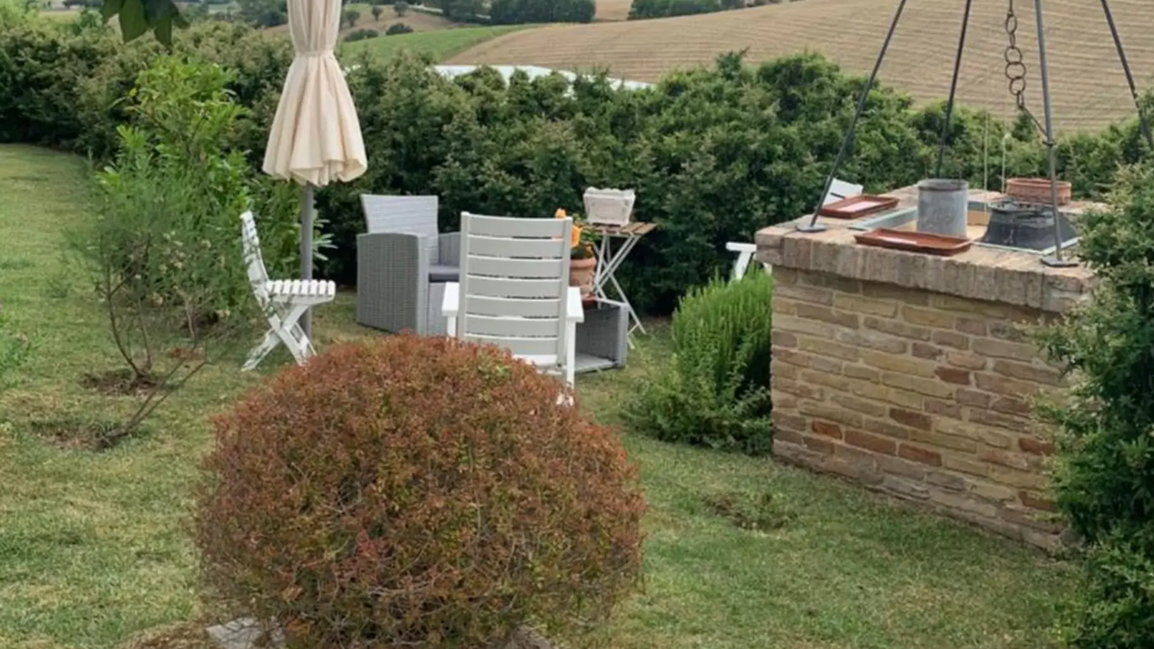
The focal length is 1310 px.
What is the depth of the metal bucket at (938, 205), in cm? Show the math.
Edges: (941, 178), (941, 236)
Physical size ≈ 23.3 cm
Size in the image = 236 − 178 = 58 px
Distance from the camera = focal length × physical size / size in the image = 1310 × 23.3 / 58 = 526.3 cm
